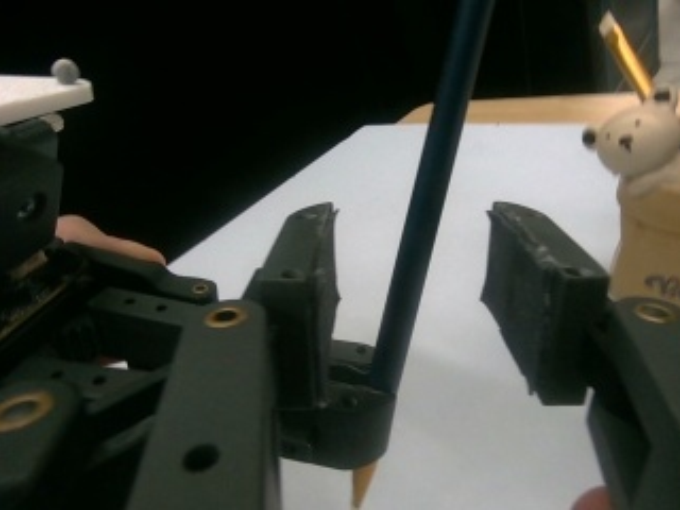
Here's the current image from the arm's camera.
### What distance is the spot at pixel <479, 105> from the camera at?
Approx. 0.548 m

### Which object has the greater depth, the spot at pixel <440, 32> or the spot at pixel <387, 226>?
The spot at pixel <440, 32>

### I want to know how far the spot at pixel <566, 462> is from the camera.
Approx. 0.172 m

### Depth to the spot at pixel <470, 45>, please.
Approx. 0.085 m

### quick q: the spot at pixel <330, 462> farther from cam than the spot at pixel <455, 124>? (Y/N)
Y

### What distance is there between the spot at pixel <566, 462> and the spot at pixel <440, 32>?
Approx. 1.388 m

